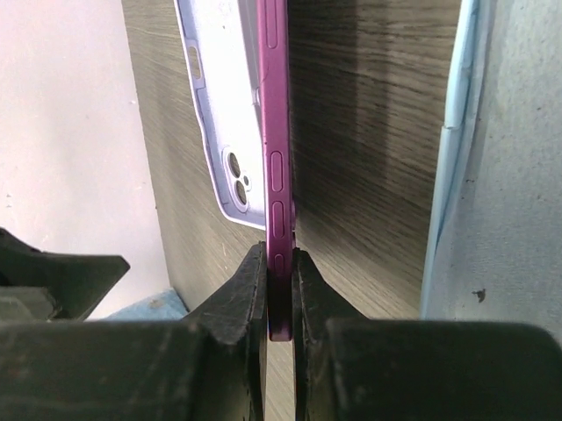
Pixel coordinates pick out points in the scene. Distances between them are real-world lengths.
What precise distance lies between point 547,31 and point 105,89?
0.52 meters

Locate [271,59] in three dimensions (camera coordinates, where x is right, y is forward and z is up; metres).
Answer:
(-0.003, 0.110, 0.044)

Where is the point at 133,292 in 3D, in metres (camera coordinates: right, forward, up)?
(-0.251, 0.647, -0.139)

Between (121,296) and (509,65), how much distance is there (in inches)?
25.94

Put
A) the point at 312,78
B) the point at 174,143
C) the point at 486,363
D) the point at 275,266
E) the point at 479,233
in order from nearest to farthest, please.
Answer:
the point at 486,363, the point at 479,233, the point at 275,266, the point at 312,78, the point at 174,143

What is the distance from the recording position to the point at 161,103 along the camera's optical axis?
35.1 centimetres

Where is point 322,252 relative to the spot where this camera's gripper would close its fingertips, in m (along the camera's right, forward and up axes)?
(0.018, 0.020, -0.001)

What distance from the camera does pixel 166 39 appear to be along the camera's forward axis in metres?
0.29

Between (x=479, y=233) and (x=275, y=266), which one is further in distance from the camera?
(x=275, y=266)

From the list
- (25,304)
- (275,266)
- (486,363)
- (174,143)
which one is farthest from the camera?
(174,143)

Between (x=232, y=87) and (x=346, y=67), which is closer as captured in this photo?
(x=346, y=67)

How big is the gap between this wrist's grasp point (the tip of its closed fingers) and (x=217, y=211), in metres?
0.15

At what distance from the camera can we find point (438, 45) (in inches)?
3.77

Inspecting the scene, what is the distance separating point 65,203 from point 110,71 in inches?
7.49

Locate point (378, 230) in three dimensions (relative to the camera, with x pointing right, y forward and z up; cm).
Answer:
(3.5, 13.3, -0.7)

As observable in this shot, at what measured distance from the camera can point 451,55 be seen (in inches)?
3.67

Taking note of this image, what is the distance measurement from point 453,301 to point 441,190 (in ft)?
0.11

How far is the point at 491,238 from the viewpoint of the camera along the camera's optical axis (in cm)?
9.4

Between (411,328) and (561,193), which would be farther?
(561,193)

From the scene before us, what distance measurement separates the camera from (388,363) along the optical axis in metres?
0.03

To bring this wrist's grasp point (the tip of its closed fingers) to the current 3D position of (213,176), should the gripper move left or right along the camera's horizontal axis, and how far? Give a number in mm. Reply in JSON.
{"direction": "left", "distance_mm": 43}

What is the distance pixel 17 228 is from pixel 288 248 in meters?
0.53

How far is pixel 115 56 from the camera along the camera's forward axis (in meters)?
0.48

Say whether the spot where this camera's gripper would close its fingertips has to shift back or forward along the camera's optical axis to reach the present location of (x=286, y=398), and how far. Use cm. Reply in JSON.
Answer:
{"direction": "forward", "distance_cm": 11.3}

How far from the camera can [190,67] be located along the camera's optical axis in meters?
0.24

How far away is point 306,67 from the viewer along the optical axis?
5.72 inches

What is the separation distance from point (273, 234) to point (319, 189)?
1.87 inches
